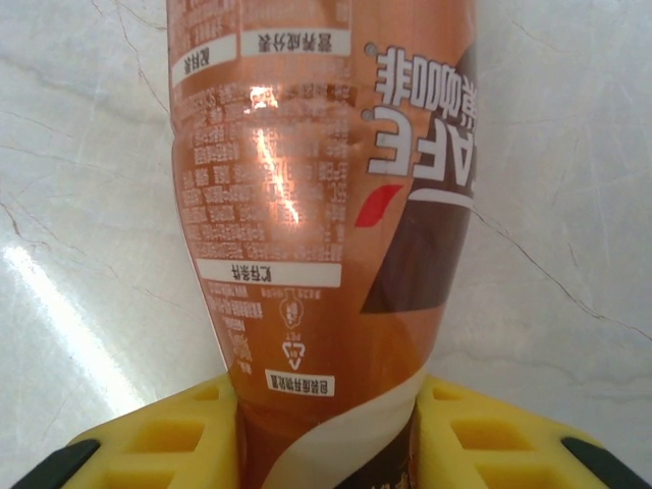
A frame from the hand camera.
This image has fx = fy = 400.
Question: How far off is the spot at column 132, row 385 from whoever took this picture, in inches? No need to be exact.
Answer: 4 in.

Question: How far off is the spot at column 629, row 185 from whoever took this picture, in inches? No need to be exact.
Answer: 5 in.

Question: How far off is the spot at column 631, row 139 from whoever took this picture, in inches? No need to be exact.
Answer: 5 in.

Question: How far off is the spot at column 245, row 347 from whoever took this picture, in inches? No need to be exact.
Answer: 3 in.

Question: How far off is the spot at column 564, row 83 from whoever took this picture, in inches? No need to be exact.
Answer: 5 in.

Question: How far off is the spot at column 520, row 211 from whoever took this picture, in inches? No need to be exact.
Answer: 4 in.

